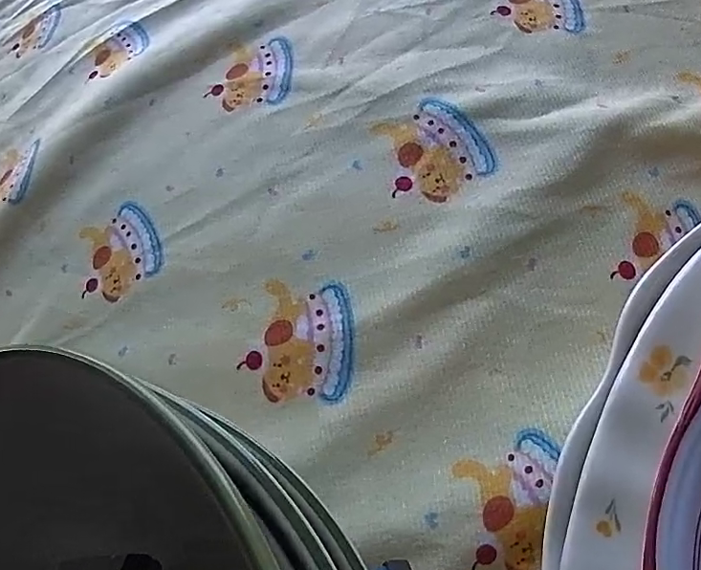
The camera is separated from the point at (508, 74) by 200 mm.
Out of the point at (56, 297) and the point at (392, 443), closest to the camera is the point at (392, 443).
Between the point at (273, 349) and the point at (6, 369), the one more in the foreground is the point at (6, 369).
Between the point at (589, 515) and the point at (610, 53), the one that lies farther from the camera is the point at (610, 53).
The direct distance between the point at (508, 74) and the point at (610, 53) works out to 43 mm.
